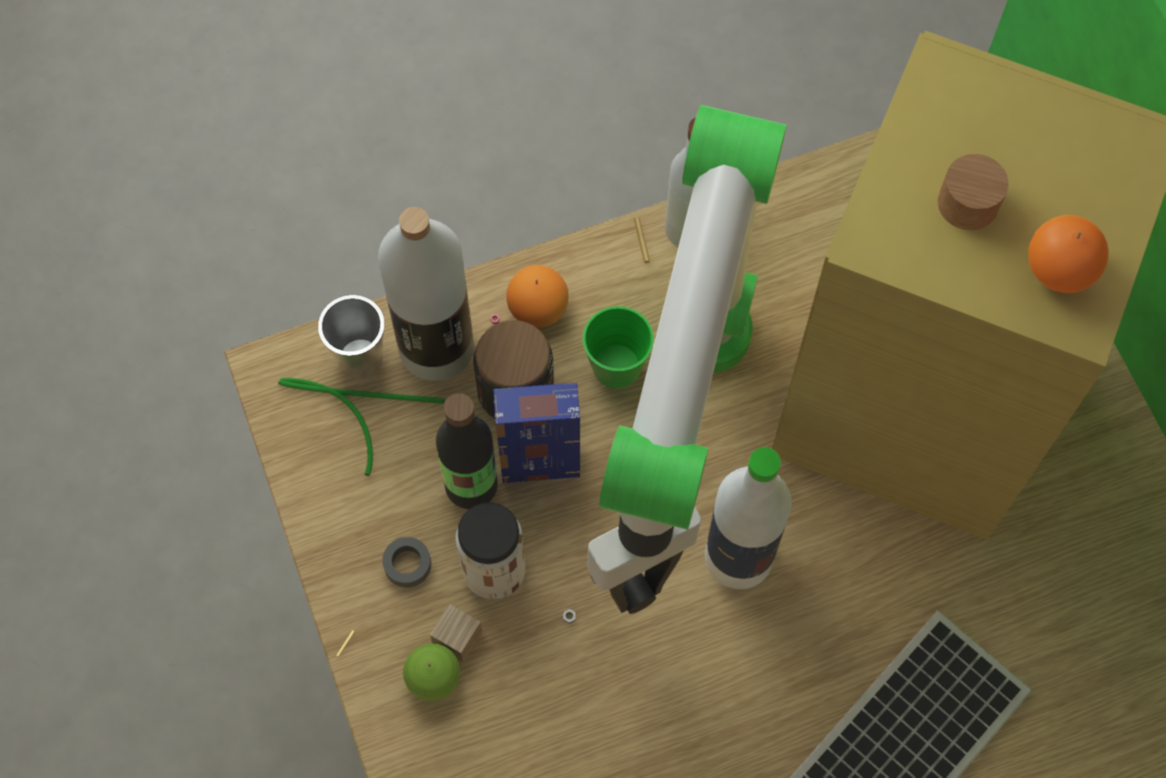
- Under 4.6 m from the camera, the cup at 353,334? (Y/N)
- Y
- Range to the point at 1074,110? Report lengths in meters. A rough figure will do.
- 1.7 m
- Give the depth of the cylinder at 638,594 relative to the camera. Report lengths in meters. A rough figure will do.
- 1.8 m
